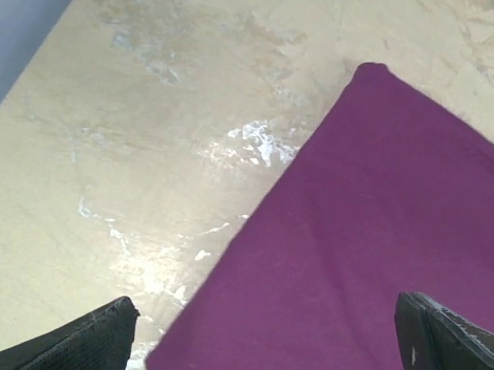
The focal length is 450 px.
Measured sideways from the fingers, the position of the dark-purple cloth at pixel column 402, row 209 is 4.1 in to the right.
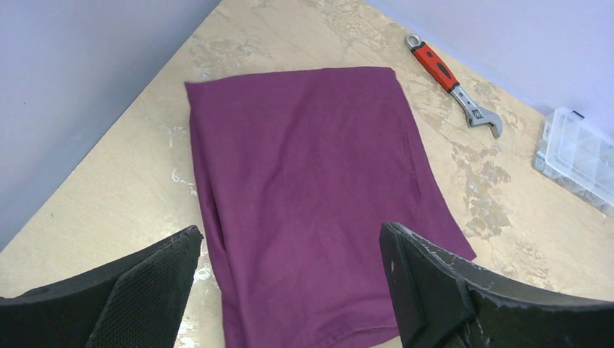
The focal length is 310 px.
Measured sideways from the fingers, the position of the dark-purple cloth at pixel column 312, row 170 is 0.4 in to the right.
